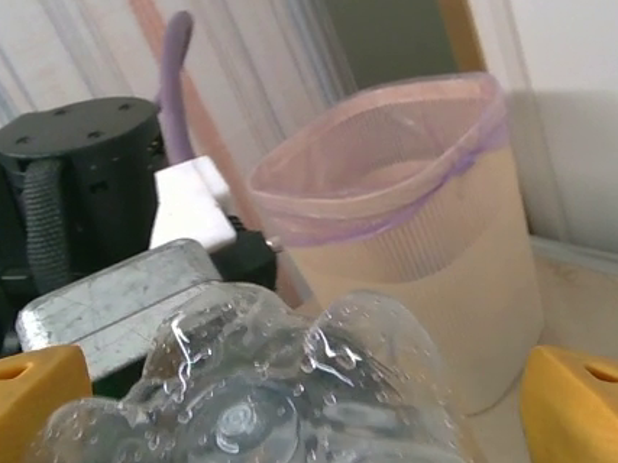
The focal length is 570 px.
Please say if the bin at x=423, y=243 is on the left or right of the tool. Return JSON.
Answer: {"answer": "right"}
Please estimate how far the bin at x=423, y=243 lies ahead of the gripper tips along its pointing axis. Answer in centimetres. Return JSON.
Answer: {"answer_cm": 35.7}
